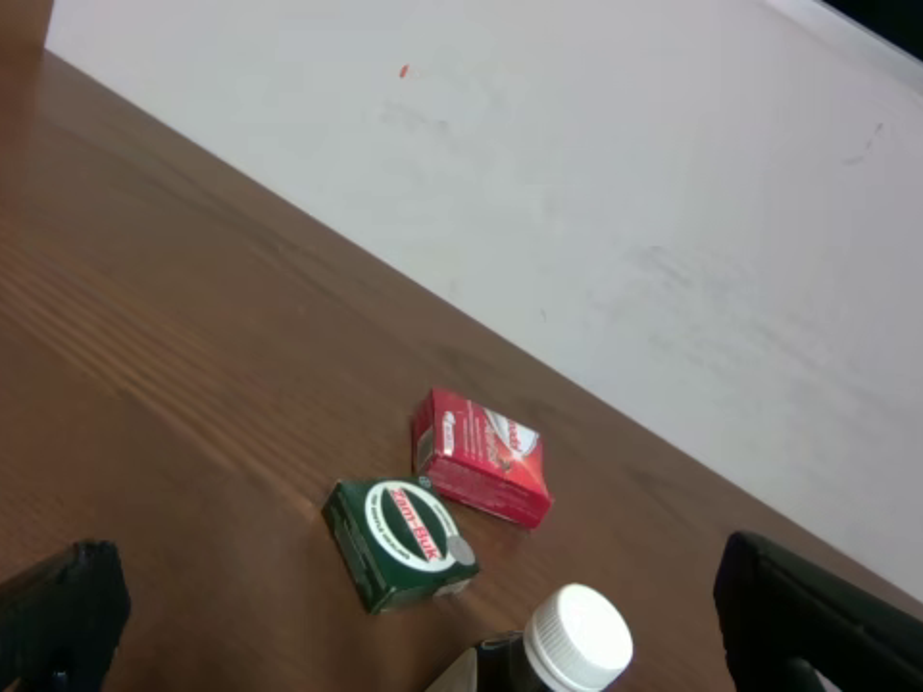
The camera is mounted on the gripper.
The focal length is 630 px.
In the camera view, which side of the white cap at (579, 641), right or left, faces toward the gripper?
left
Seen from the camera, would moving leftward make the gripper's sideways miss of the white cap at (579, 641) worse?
yes
